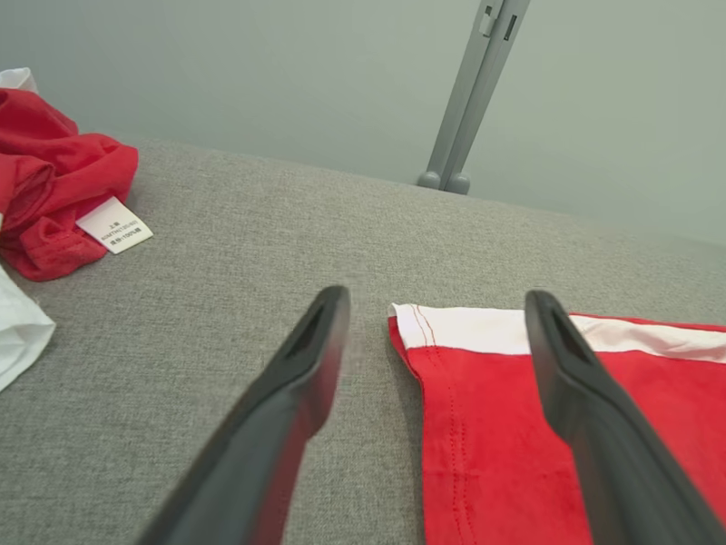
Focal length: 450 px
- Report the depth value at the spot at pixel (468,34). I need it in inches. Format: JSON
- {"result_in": 22.9}
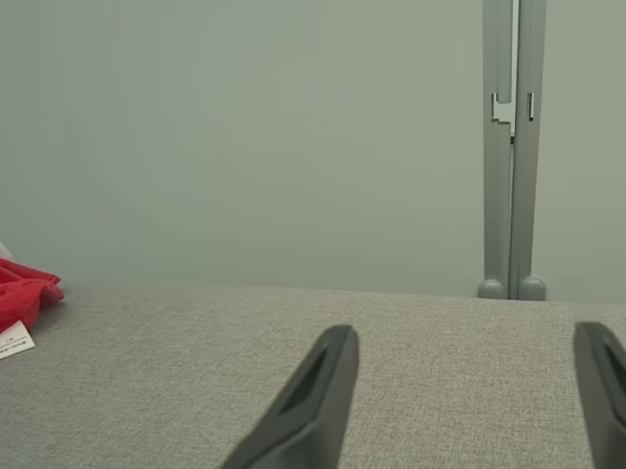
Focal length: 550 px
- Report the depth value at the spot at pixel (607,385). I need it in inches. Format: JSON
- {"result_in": 3.2}
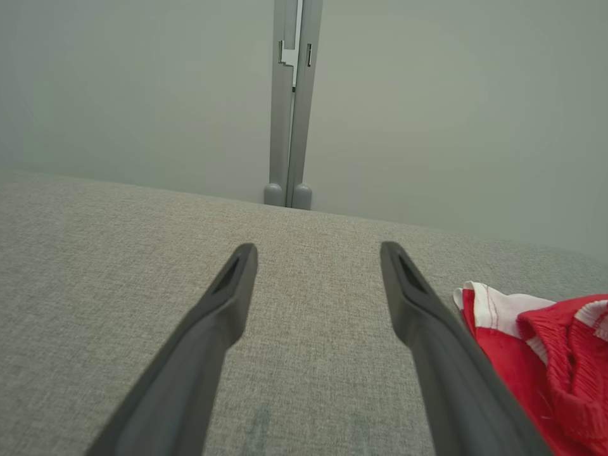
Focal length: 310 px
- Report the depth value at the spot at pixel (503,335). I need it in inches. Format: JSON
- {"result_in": 7.7}
